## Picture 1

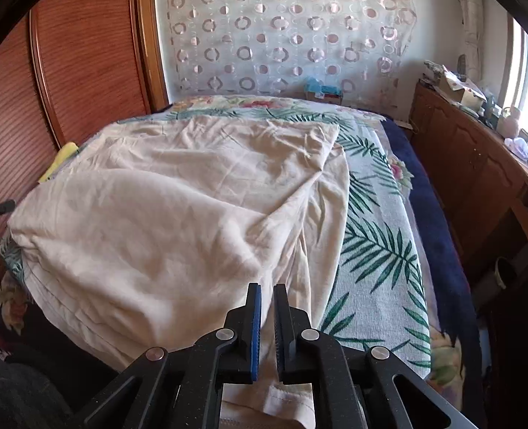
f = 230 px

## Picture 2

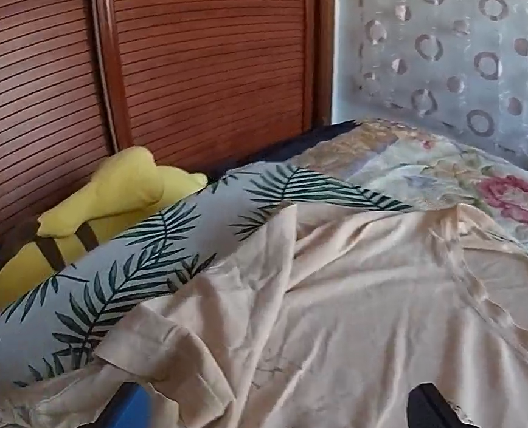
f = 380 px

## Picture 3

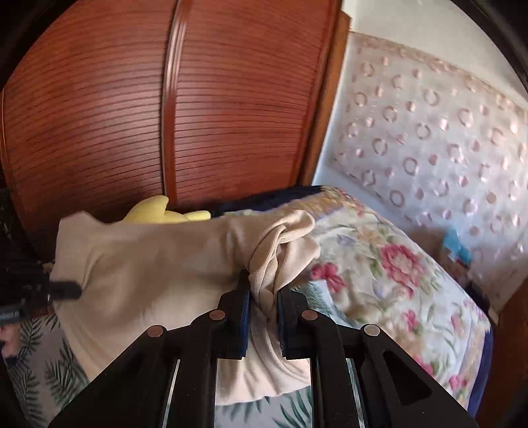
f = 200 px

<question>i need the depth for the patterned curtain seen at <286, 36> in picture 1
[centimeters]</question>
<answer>approximately 152 centimetres</answer>
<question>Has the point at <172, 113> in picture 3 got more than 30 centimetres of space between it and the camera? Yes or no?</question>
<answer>yes</answer>
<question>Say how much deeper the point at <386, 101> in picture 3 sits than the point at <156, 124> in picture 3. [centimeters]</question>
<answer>approximately 64 centimetres</answer>
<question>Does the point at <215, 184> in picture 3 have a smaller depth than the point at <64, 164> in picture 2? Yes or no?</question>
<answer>no</answer>
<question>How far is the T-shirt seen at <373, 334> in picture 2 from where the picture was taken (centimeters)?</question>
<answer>approximately 20 centimetres</answer>
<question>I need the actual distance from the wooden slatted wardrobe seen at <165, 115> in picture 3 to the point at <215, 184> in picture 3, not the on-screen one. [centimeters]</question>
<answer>approximately 38 centimetres</answer>
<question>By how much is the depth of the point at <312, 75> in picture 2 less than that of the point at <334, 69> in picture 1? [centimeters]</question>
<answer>44 centimetres</answer>
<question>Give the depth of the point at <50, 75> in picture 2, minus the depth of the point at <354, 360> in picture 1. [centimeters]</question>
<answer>56 centimetres</answer>
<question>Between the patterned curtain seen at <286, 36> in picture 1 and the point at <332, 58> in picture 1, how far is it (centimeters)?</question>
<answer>approximately 44 centimetres</answer>
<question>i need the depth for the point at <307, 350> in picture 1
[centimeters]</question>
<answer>approximately 7 centimetres</answer>
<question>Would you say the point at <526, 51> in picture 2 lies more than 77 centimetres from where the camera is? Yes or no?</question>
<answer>yes</answer>
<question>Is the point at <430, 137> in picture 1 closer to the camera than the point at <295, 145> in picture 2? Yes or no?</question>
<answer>no</answer>
